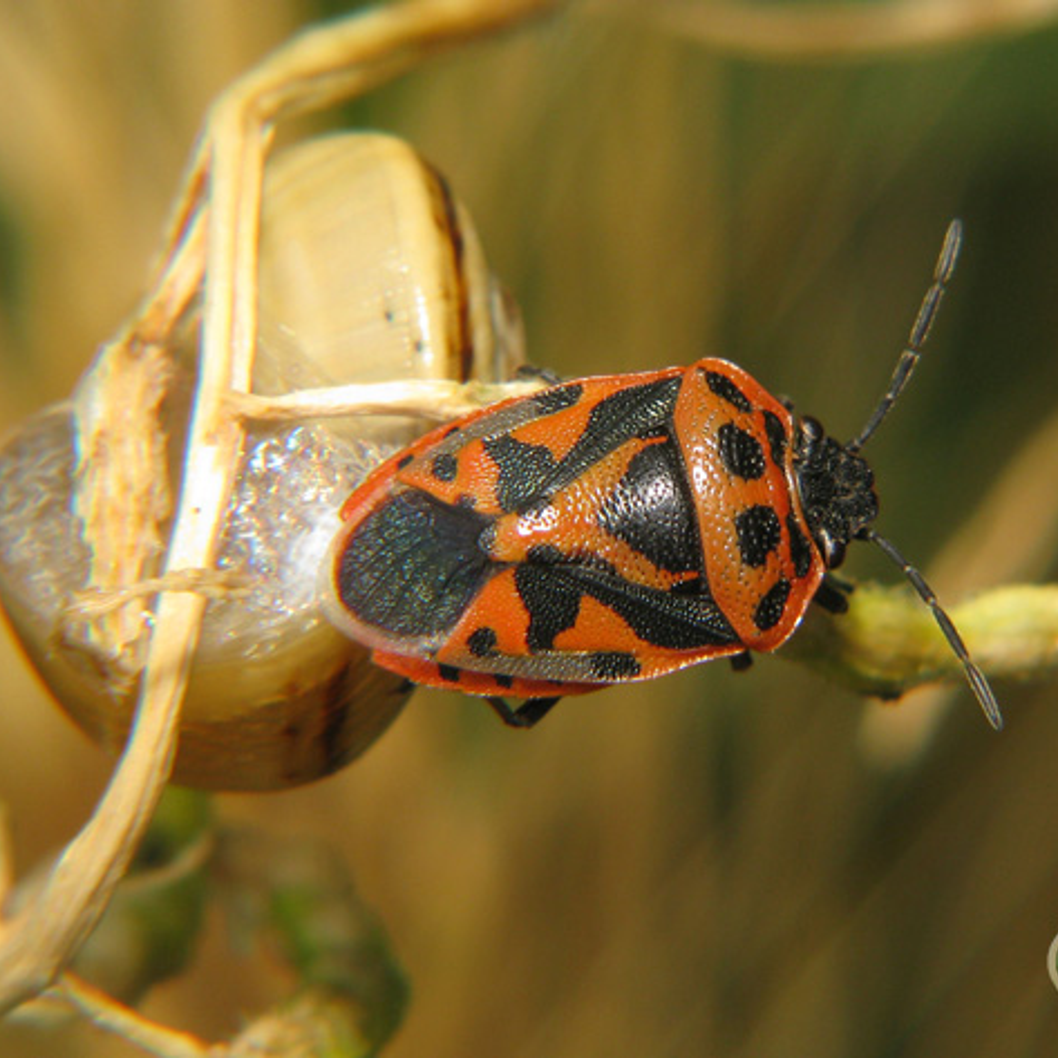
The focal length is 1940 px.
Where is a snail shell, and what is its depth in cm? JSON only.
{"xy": [291, 479], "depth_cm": 3.2}
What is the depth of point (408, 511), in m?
0.035
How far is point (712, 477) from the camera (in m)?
0.038
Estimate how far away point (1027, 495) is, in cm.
4.8
